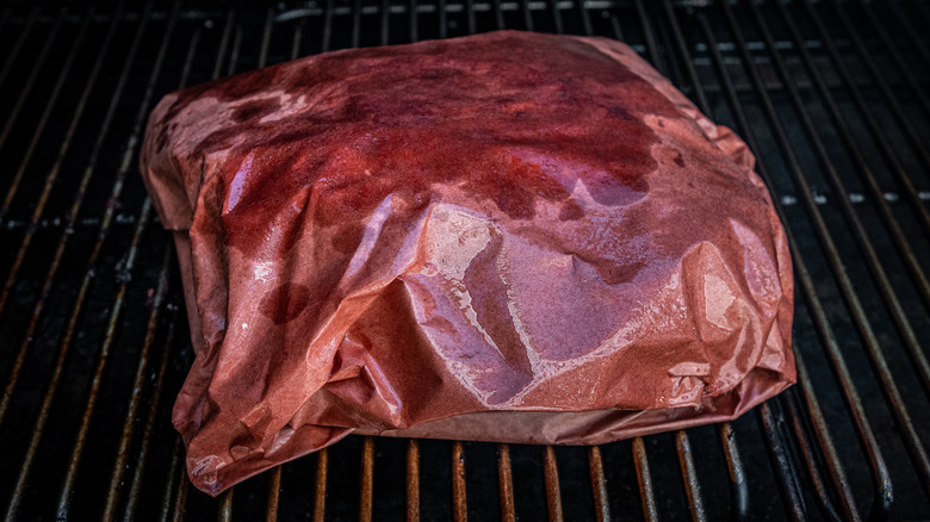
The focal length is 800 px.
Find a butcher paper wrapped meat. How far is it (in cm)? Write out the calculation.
Position in the image: (462, 250)
Edge pixels: (175, 241), (786, 255)
Apparent size = √((786 - 175)² + (255 - 241)²) = 611 px
Actual size ≈ 32.9 cm
Depth = focal length × actual size / apparent size = 800 × 32.9 / 611 = 43.1 cm
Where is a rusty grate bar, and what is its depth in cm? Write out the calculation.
Position in the image: (807, 294)
Edge pixels: (700, 16), (886, 505)
Apparent size = √((886 - 700)² + (505 - 16)²) = 523 px
Actual size ≈ 33.0 cm
Depth = focal length × actual size / apparent size = 800 × 33.0 / 523 = 50.5 cm
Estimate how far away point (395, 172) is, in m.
0.435
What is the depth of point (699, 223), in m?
0.441
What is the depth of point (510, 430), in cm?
44.5
